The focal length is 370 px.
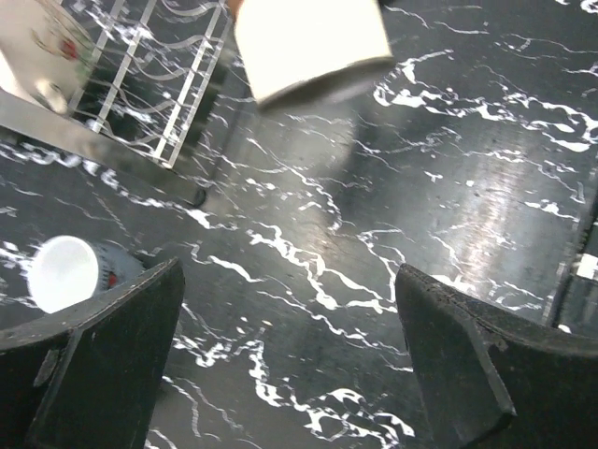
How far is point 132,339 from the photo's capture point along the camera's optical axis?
10.2 centimetres

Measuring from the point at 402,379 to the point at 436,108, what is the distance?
0.867ft

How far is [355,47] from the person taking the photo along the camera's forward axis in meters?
0.163

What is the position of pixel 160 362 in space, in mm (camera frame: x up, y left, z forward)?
(-46, 45, 124)

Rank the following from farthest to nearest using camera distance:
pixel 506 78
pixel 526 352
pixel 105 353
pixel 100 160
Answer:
1. pixel 506 78
2. pixel 100 160
3. pixel 105 353
4. pixel 526 352

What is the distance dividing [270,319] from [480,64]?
33.2 cm

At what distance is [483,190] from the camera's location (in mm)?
347

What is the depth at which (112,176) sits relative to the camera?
426 millimetres

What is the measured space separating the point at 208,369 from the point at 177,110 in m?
0.287

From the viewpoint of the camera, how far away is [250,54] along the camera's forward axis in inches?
7.00

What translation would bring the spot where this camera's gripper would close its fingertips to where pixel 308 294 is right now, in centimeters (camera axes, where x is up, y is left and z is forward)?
(-4.7, -1.8, 21.3)

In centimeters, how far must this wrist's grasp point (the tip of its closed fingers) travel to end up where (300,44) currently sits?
10.3

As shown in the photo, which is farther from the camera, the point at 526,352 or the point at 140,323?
the point at 140,323

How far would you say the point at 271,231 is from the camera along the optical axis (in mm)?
379

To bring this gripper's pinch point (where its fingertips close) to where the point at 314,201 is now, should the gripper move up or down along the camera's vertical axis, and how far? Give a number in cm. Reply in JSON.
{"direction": "up", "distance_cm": 4.5}

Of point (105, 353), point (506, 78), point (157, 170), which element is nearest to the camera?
point (105, 353)

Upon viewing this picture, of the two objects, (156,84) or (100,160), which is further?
(156,84)

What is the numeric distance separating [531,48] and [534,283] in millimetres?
231

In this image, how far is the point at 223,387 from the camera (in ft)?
1.192

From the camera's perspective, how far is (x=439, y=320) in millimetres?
103

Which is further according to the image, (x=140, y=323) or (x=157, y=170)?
(x=157, y=170)

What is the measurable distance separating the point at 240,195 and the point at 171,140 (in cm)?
10.9

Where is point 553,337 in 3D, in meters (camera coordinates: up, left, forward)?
(-0.024, -0.057, 0.078)

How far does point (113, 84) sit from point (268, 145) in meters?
0.219

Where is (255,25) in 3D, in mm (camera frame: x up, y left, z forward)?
(95, 17, 171)

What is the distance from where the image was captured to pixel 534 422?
0.064m

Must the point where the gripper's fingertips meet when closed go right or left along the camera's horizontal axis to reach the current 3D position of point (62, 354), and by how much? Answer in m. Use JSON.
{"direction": "left", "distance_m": 0.044}
